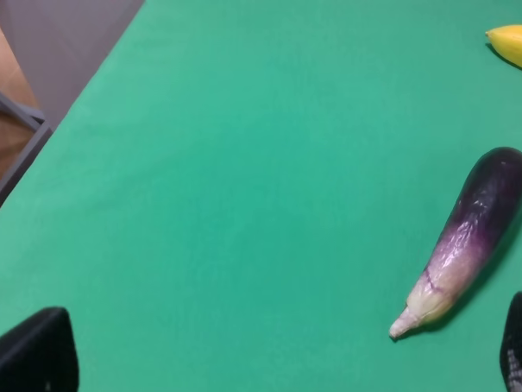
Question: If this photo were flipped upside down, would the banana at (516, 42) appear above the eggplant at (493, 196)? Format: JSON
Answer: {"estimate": "no"}

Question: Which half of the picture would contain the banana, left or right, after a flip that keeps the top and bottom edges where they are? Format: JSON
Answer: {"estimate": "left"}

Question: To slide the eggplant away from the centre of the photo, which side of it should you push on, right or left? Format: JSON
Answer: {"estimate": "left"}

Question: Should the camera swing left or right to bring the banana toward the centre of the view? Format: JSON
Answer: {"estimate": "right"}

